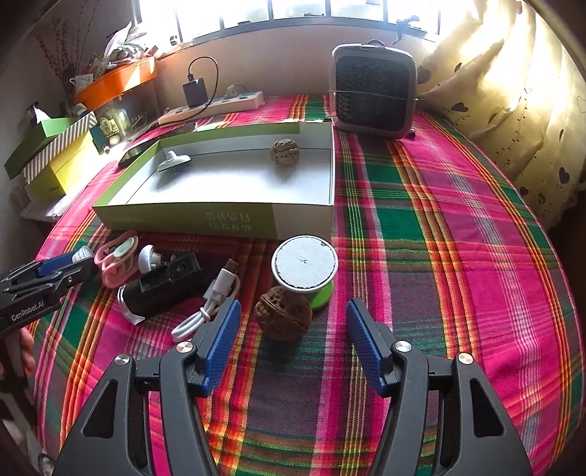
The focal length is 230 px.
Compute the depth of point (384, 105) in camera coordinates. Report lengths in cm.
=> around 22.6 centimetres
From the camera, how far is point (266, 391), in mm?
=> around 99 millimetres
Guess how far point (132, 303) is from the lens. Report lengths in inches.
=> around 4.5 inches
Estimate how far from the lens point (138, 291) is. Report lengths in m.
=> around 0.117 metres
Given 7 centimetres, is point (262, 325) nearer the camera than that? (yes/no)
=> no
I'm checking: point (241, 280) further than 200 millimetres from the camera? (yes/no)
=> no
